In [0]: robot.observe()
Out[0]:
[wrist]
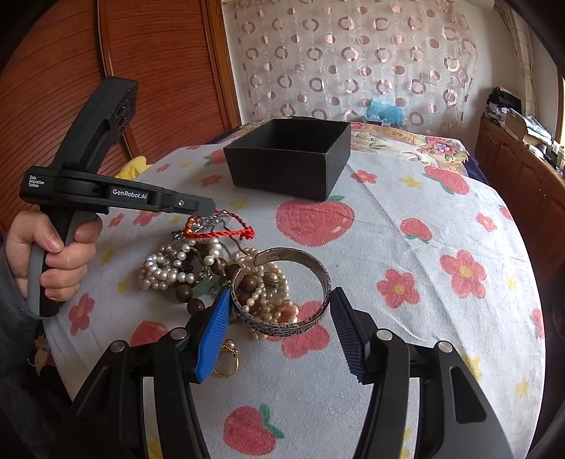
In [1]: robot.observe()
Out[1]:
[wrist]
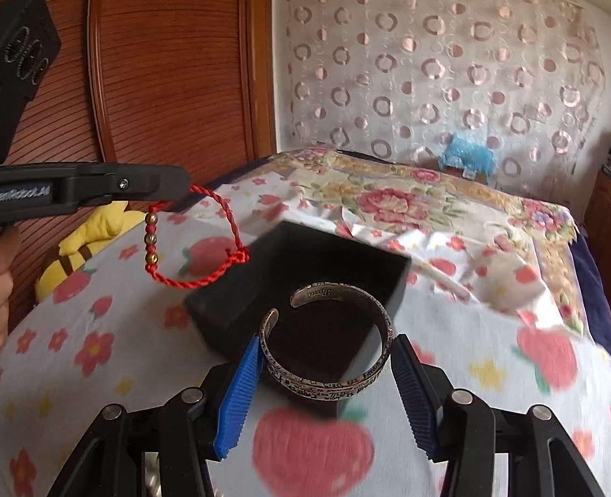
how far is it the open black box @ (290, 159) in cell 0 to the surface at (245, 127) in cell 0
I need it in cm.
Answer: approx 121.9 centimetres
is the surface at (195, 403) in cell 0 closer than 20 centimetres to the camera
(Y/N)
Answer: Y
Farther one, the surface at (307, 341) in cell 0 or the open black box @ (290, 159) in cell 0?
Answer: the open black box @ (290, 159) in cell 0
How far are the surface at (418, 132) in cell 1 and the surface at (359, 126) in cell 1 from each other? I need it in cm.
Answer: Just about 43.4 centimetres.
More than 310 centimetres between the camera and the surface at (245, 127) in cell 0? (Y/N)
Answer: N
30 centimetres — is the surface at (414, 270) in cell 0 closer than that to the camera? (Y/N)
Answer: Y
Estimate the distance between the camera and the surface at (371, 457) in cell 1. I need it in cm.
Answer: Estimated at 14.1 centimetres.
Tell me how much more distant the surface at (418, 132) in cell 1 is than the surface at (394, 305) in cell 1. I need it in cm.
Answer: by 152.8 centimetres
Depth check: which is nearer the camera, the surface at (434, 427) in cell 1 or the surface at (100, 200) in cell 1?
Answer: The surface at (434, 427) in cell 1 is in front.
